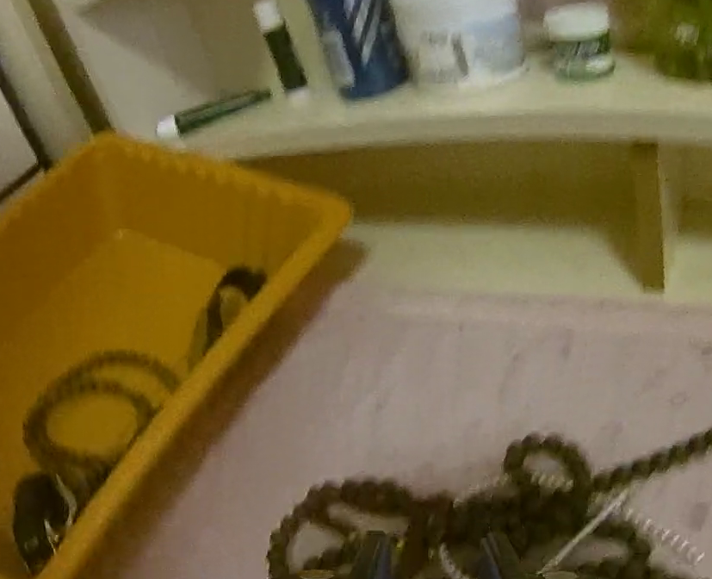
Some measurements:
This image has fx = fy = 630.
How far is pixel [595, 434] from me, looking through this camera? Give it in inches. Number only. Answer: 9.5
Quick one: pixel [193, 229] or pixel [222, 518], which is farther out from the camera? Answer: pixel [193, 229]
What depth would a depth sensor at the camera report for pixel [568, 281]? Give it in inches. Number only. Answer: 13.1
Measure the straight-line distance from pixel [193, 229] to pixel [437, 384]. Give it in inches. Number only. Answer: 8.2
